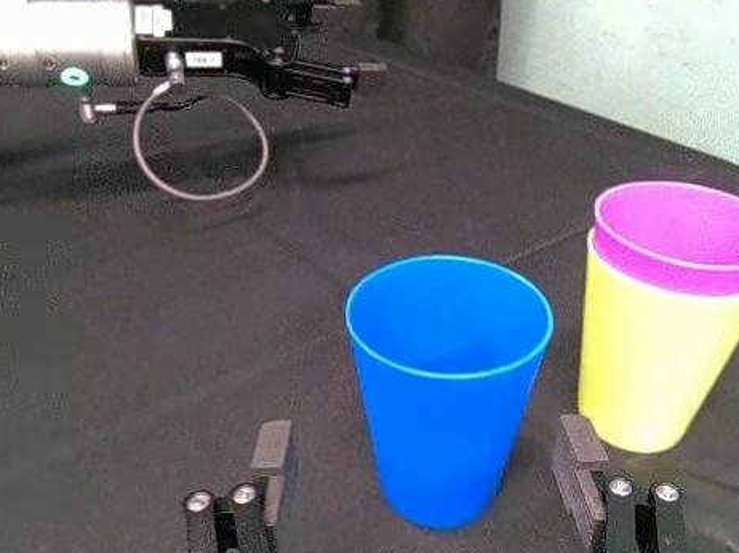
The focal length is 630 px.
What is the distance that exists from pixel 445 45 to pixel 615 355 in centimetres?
75.2

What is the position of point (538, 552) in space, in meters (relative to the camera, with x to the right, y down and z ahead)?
(0.058, 0.095, 0.212)

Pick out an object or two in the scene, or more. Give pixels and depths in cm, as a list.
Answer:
- purple cup (690, 234): 24.1 cm
- blue cup (447, 389): 16.9 cm
- yellow-green cup (659, 354): 21.0 cm

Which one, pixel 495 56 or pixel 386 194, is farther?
pixel 495 56

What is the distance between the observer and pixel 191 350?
0.307m

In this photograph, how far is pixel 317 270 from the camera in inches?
14.45

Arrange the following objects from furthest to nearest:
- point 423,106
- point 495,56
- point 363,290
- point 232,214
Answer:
point 495,56 > point 423,106 > point 232,214 > point 363,290

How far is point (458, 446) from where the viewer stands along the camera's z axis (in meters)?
0.186

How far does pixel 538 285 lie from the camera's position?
1.155ft

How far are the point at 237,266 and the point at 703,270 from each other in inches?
10.09

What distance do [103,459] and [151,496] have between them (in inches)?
1.20

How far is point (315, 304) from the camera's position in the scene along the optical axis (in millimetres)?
339

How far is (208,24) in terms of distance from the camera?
386mm

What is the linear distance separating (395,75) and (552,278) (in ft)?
1.372

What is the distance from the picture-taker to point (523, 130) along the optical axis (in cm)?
55.5

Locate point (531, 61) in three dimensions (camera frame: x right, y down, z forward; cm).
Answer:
(25.7, -33.9, 99.8)

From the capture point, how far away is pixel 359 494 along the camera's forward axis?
0.766 ft

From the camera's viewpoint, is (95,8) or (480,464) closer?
(480,464)
